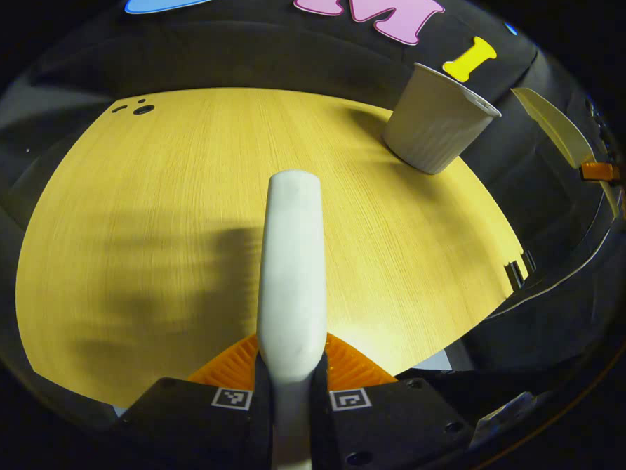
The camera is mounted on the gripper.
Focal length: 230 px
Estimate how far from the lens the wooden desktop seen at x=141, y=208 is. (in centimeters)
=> 23.0 cm
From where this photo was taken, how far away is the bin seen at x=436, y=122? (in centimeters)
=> 32.7 cm
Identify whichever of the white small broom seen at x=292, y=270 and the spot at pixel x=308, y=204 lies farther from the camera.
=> the spot at pixel x=308, y=204
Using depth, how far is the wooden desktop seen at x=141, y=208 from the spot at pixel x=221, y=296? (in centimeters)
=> 17.4 cm
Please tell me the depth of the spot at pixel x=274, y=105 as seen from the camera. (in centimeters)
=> 46.4 cm
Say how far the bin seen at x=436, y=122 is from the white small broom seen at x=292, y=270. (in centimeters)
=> 41.6 cm
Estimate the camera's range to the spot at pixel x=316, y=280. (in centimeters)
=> 11.9 cm
